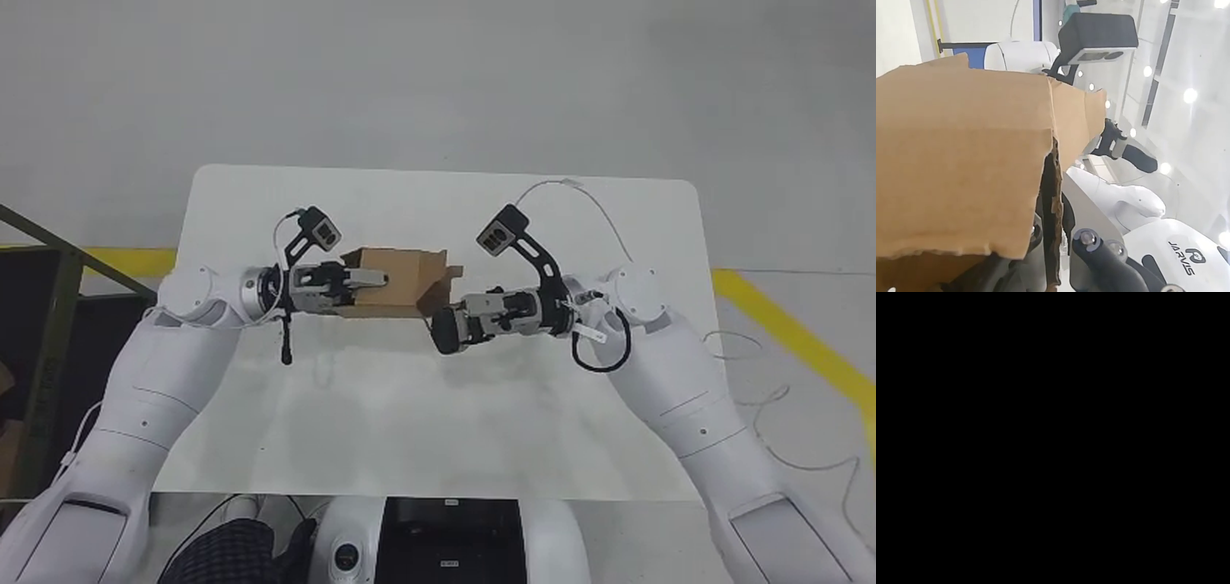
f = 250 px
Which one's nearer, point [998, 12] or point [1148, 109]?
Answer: Point [998, 12].
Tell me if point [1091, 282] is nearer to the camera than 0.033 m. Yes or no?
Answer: No.
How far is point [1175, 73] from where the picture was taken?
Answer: 4.93 m.
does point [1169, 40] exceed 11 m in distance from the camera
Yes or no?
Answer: No.
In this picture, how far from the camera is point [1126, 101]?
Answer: 6.38 m.
